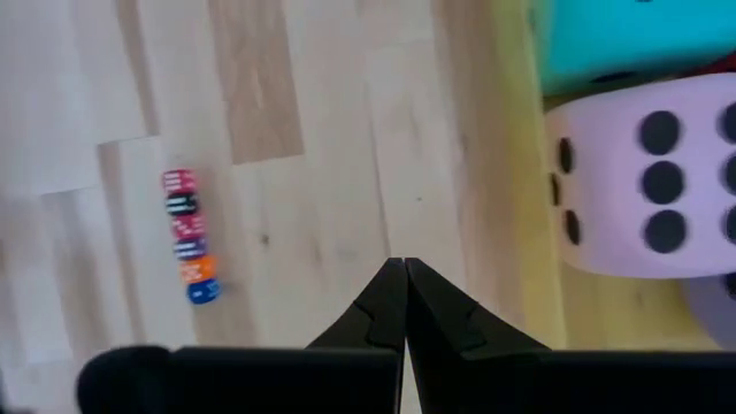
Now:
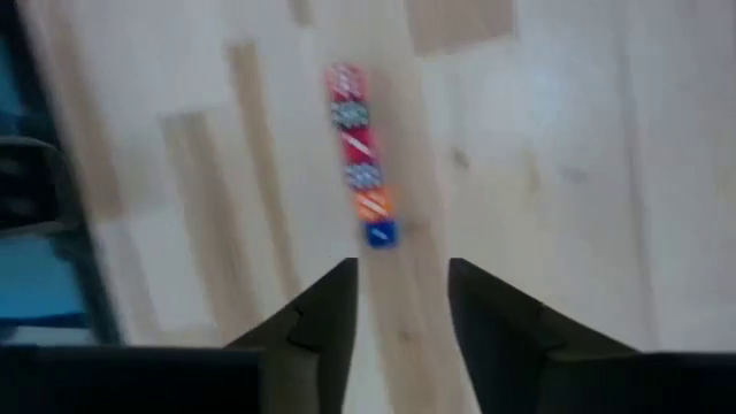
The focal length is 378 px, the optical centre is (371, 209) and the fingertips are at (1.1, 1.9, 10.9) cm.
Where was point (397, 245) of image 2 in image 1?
[218, 303]
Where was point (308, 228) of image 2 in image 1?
[153, 285]
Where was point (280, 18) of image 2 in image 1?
[137, 128]
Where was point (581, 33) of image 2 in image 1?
[348, 155]
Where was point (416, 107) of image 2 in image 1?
[234, 201]
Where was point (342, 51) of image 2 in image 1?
[180, 156]
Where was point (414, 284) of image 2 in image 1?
[232, 333]
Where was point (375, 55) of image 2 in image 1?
[204, 161]
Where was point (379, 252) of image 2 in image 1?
[204, 308]
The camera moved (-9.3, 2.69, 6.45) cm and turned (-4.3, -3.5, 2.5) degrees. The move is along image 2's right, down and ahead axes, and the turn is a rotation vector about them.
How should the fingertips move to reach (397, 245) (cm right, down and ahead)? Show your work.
Match in image 1: (218, 303)
Lens distortion: small
Corrected for the turn = (218, 303) rotated by (4.3, 3.5, -2.5) degrees = (250, 277)
Parallax in x = 250 − 397 = -147 px
Pixels from centre = 250 − 371 = -121 px
Depth = (focal length × move right − pixels from centre × move ahead) ÷ parallax = (378 × (-9.3) − (-121) × 6.45) ÷ (-147) = (-3515.4 − (-780.45)) ÷ (-147) = -2734.95 ÷ (-147) = 18.6 cm
Right of the camera = (x − centre x) × depth ÷ focal length = (397 − 371) × 18.6 ÷ 378 = 1.3 cm
Down from the camera = (y − centre y) × depth ÷ focal length = (245 − 209) × 18.6 ÷ 378 = 1.8 cm
Offset = (right, down, depth) − fingertips = (1.3, 1.8, 18.6) − (1.1, 1.9, 10.9) = (0.2, -0.1, 7.7) cm
Between the fingers? no
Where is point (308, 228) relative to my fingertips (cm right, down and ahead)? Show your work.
Match in image 1: (153, 285)
Lens distortion: small
Corrected for the turn = (153, 285) rotated by (4.3, 3.5, -2.5) degrees = (188, 262)
Parallax in x = 188 − 308 = -120 px
Pixels from centre = 188 − 371 = -183 px
Depth = (focal length × move right − pixels from centre × move ahead) ÷ parallax = (378 × (-9.3) − (-183) × 6.45) ÷ (-120) = (-3515.4 − (-1180.35)) ÷ (-120) = -2335.05 ÷ (-120) = 19.5 cm
Right of the camera = (x − centre x) × depth ÷ focal length = (308 − 371) × 19.5 ÷ 378 = -3.2 cm
Down from the camera = (y − centre y) × depth ÷ focal length = (228 − 209) × 19.5 ÷ 378 = 1.0 cm
Offset = (right, down, depth) − fingertips = (-3.2, 1.0, 19.5) − (1.1, 1.9, 10.9) = (-4.3, -0.9, 8.6) cm
Between the fingers? no
